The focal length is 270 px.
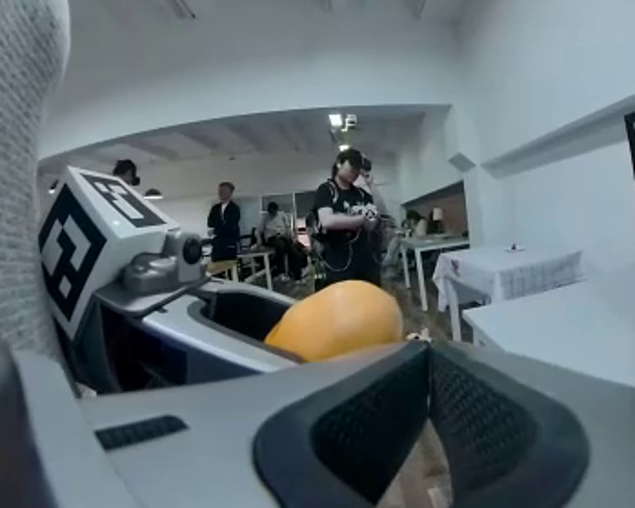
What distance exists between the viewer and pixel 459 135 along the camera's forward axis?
219.6cm

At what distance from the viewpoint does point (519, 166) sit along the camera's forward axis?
1653 millimetres

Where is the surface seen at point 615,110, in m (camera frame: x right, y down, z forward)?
(1.323, -0.656, 0.649)

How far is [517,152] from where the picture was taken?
5.127 feet

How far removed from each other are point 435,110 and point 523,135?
1.162 metres

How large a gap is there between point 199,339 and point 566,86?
1.803 metres

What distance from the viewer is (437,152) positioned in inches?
123.92

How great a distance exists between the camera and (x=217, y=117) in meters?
2.522

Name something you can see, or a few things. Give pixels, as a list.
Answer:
- fruit (333, 321)

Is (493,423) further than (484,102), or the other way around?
(484,102)

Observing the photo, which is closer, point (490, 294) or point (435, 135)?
point (490, 294)

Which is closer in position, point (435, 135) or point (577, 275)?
point (577, 275)

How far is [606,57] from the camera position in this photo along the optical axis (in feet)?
1.880

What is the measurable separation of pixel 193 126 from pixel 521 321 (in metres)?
3.067

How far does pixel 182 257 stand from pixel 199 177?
20.279ft

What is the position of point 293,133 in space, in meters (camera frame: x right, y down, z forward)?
(-0.560, -2.298, 5.260)

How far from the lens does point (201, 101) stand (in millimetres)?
2544

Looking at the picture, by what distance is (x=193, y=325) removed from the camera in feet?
0.493
